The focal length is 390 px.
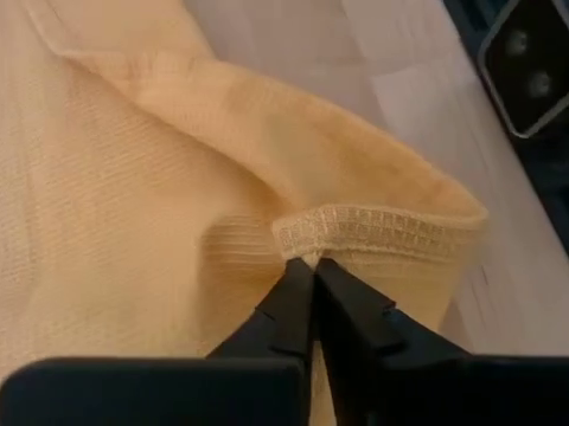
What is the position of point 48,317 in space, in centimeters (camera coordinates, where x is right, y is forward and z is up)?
(-10.0, 15.9, -4.5)

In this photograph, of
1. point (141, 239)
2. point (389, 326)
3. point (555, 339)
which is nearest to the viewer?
point (389, 326)

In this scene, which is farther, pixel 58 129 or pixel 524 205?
pixel 58 129

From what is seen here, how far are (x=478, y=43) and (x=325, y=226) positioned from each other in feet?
0.41

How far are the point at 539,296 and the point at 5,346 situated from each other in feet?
0.70

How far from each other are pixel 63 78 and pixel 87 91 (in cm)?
1.8

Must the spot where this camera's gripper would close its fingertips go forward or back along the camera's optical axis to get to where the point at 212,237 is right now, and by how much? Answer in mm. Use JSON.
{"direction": "forward", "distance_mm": 43}

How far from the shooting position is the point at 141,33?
19.8 cm

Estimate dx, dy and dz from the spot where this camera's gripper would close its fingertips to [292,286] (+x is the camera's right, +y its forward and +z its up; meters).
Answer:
(-0.006, -0.024, 0.004)

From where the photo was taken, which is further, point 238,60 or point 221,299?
point 238,60

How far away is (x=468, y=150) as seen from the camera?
0.16 m

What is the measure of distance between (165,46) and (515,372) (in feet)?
0.67

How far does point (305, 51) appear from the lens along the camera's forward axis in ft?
0.62

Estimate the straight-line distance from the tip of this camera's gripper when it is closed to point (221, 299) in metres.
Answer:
0.05

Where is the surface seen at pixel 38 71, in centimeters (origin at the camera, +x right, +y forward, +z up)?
(-13.1, 19.9, 7.5)

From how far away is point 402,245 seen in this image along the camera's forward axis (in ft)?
0.42

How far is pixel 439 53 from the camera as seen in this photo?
0.588ft

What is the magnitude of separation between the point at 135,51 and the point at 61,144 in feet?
0.19

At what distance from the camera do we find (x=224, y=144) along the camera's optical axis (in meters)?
0.15

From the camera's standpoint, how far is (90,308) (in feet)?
0.52

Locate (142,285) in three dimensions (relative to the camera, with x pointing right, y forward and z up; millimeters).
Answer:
(-60, 159, -31)

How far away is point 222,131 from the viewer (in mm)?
154

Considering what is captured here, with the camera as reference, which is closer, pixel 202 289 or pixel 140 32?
pixel 202 289

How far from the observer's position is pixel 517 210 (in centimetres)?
15.3

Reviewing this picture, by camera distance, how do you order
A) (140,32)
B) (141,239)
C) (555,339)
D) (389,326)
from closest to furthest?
1. (389,326)
2. (555,339)
3. (141,239)
4. (140,32)

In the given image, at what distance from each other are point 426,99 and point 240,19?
0.10 metres

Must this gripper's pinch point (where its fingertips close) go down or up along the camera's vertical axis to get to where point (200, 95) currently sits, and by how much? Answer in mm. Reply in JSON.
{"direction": "up", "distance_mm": 69}
